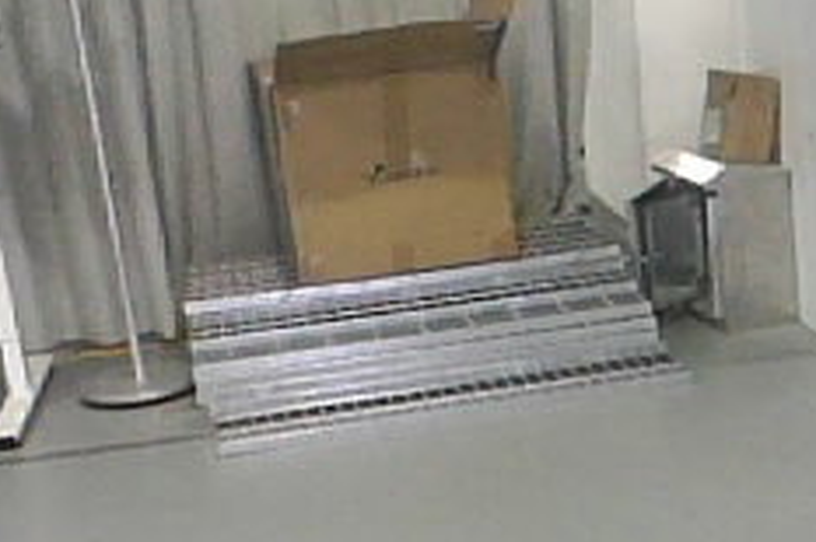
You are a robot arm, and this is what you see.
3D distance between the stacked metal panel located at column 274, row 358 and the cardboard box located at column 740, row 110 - 117.8 cm
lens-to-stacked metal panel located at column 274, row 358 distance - 353.0 cm
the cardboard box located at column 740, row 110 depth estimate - 385.3 cm
